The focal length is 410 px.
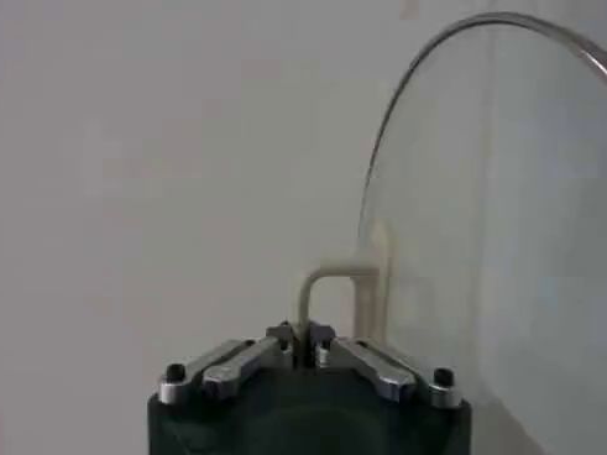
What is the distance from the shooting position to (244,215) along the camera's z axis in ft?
1.839

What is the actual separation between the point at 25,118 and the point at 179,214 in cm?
26.3

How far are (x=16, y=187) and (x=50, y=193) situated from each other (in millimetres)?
50

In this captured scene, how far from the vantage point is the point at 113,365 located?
0.565 meters

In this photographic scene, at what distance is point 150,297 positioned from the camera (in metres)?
0.560

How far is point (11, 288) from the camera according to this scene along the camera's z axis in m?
0.556

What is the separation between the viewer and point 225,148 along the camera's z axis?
1.838ft

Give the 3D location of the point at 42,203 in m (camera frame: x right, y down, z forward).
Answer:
(-0.369, -0.034, 0.551)

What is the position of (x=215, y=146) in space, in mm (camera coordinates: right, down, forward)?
(-123, -112, 560)

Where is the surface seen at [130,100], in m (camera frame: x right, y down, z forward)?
(-0.242, -0.177, 0.554)

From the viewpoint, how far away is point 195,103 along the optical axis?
557 millimetres

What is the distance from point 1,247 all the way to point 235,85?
40.5 centimetres

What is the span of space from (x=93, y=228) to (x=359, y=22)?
1.499ft

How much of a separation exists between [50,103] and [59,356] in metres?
0.363

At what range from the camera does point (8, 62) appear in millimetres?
551

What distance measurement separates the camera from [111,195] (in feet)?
1.821

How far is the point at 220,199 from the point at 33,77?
1.051 ft

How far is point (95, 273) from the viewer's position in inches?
21.95
